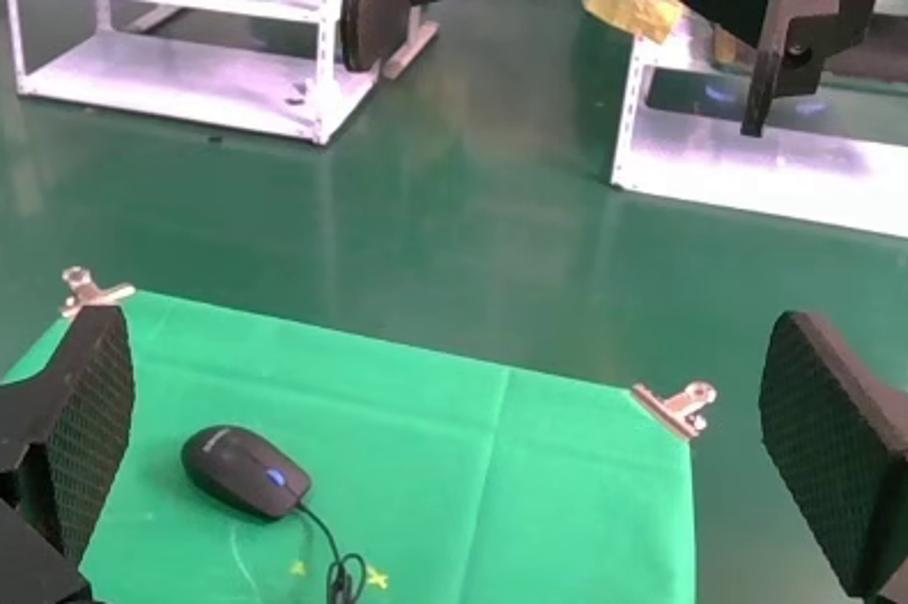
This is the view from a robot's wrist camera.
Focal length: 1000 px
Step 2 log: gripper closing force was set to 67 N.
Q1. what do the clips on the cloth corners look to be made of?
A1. Shiny metal

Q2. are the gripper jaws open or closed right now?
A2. Wide open

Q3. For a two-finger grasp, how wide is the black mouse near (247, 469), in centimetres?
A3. 5.7

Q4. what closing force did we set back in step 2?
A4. The closing force was set to 67 N in step 2.

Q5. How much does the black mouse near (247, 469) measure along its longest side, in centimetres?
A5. 10.0

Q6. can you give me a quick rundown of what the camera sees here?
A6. A dark gripper's two textured fingers frame a work surface covered in green cloth, with a wired computer mouse lying on it. Metal clips hold the cloth at its far corners. Beyond it is a shiny green floor with pale metal racks and some dark equipment.

